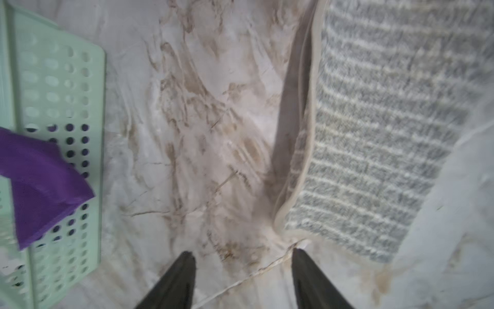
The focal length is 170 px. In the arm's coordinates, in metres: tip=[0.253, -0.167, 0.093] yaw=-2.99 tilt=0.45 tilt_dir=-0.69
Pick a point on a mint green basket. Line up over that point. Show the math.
Mint green basket: pixel (52, 66)
Going straight down, the gripper lands at: (270, 200)
Gap right in the image ≈ -0.194 m
Gap up in the image ≈ 0.124 m
Image right, in the arm's axes = (cos(yaw), sin(yaw)) = (cos(-2.99), sin(-2.99)) = (-0.989, -0.151)
Image up, in the arm's axes = (-sin(yaw), cos(yaw)) = (0.151, -0.989)
Move = gap right × image right + gap up × image up = -0.194 × (-0.989, -0.151) + 0.124 × (0.151, -0.989) = (0.211, -0.093) m
New position = tip + move = (0.253, -0.167) + (0.211, -0.093) = (0.464, -0.260) m
Distance to move = √(0.211² + (-0.093)²) = 0.231 m
Lined up before the move (within 0.02 m)? 0.231 ≥ 0.02, so no
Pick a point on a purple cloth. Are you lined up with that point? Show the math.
Purple cloth: pixel (50, 189)
Going straight down, the gripper lands at: (270, 200)
Gap right in the image ≈ -0.198 m
Gap up in the image ≈ 0.016 m
Image right, in the arm's axes = (cos(yaw), sin(yaw)) = (cos(-2.99), sin(-2.99)) = (-0.989, -0.151)
Image up, in the arm's axes = (-sin(yaw), cos(yaw)) = (0.151, -0.989)
Move = gap right × image right + gap up × image up = -0.198 × (-0.989, -0.151) + 0.016 × (0.151, -0.989) = (0.198, 0.014) m
New position = tip + move = (0.253, -0.167) + (0.198, 0.014) = (0.451, -0.153) m
Distance to move = √(0.198² + 0.014²) = 0.198 m
Lined up (within 0.02 m)? 0.198 ≥ 0.02, so no
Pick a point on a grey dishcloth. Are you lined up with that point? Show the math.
Grey dishcloth: pixel (402, 72)
Going straight down, the gripper lands at: (270, 200)
Gap right in the image ≈ 0.097 m
Gap up in the image ≈ 0.104 m
Image right, in the arm's axes = (cos(yaw), sin(yaw)) = (cos(-2.99), sin(-2.99)) = (-0.989, -0.151)
Image up, in the arm's axes = (-sin(yaw), cos(yaw)) = (0.151, -0.989)
Move = gap right × image right + gap up × image up = 0.097 × (-0.989, -0.151) + 0.104 × (0.151, -0.989) = (-0.080, -0.118) m
New position = tip + move = (0.253, -0.167) + (-0.080, -0.118) = (0.173, -0.285) m
Distance to move = √((-0.080)² + (-0.118)²) = 0.143 m
Lined up (within 0.02 m)? 0.143 ≥ 0.02, so no
